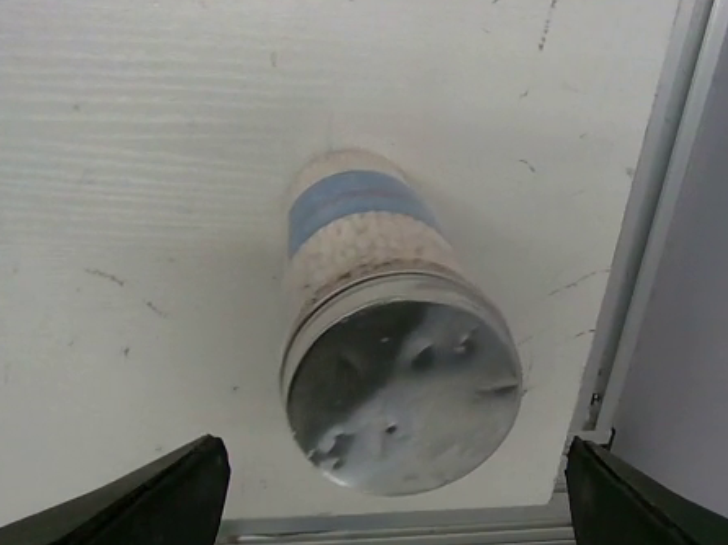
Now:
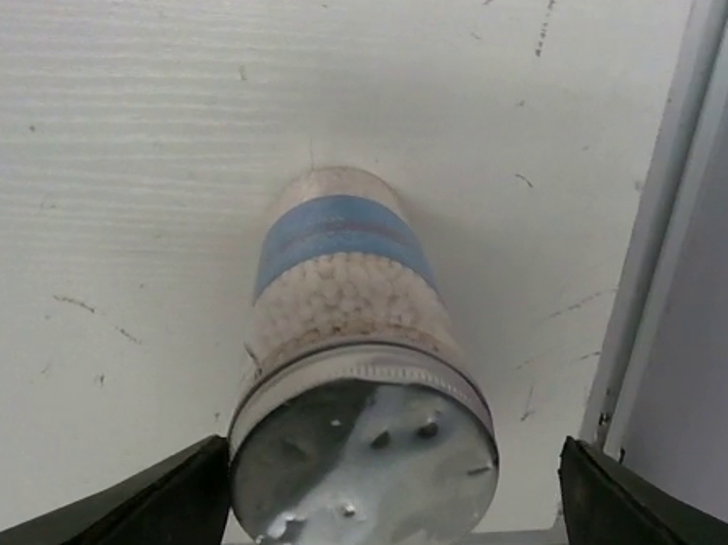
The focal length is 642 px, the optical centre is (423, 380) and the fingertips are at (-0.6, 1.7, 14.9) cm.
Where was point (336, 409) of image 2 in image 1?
[385, 327]
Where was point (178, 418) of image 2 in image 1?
[198, 392]
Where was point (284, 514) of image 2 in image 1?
[335, 429]
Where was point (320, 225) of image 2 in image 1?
[347, 193]
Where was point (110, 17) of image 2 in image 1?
[154, 5]
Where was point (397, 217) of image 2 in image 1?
[413, 191]
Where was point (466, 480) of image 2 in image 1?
[495, 398]
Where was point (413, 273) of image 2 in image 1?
[434, 231]
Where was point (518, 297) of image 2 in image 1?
[516, 276]
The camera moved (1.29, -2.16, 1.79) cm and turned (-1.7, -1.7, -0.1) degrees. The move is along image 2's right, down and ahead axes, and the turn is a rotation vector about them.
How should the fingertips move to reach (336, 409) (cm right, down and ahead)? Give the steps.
In image 1: (385, 327)
Lens distortion: small
Corrected for the turn = (385, 327) rotated by (1.7, 1.7, 0.1) degrees = (404, 308)
Parallax in y = 308 - 409 = -101 px
Pixels from centre = 308 - 380 = -72 px
Depth = (focal length * move down - pixels from centre * move ahead) / parallax = (642 * (-2.16) - (-72) * 1.79) / (-101) = (-1386.72 - (-128.88)) / (-101) = -1257.84 / (-101) = 12.5 cm
Right of the camera = (x - centre x) * depth / focal length = (336 - 423) * 12.5 / 642 = -1.7 cm
Down from the camera = (y - centre y) * depth / focal length = (409 - 380) * 12.5 / 642 = 0.6 cm
Offset = (right, down, depth) - fingertips = (-1.7, 0.6, 12.5) - (-0.6, 1.7, 14.9) = (-1.1, -1.1, -2.4) cm
If I closed now, would that point be between the fingertips? no
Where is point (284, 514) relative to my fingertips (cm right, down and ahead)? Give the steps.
In image 1: (335, 429)
Lens distortion: small
Corrected for the turn = (335, 429) rotated by (1.7, 1.7, 0.1) degrees = (354, 410)
Parallax in y = 410 - 514 = -104 px
Pixels from centre = 410 - 380 = 30 px
Depth = (focal length * move down - pixels from centre * move ahead) / parallax = (642 * (-2.16) - 30 * 1.79) / (-104) = (-1386.72 - 53.7) / (-104) = -1440.42 / (-104) = 13.9 cm
Right of the camera = (x - centre x) * depth / focal length = (284 - 423) * 13.9 / 642 = -3.0 cm
Down from the camera = (y - centre y) * depth / focal length = (514 - 380) * 13.9 / 642 = 2.9 cm
Offset = (right, down, depth) - fingertips = (-3.0, 2.9, 13.9) - (-0.6, 1.7, 14.9) = (-2.4, 1.2, -1.0) cm
If I closed now, would that point be between the fingertips? maybe
